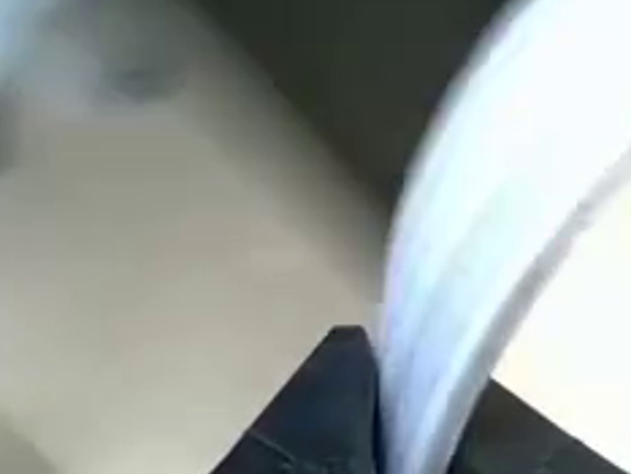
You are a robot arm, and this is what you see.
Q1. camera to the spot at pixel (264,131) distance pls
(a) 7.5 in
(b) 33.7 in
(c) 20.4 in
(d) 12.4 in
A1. (a) 7.5 in

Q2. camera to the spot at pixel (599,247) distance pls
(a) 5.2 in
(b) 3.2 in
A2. (a) 5.2 in

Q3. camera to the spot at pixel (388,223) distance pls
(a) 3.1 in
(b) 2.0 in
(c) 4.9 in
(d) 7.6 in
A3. (d) 7.6 in

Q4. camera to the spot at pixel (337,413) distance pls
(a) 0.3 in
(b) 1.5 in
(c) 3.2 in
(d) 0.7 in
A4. (c) 3.2 in

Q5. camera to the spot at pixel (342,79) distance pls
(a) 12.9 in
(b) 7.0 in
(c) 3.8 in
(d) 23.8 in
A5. (b) 7.0 in

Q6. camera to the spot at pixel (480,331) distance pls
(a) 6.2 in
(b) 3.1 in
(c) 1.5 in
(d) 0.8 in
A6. (b) 3.1 in

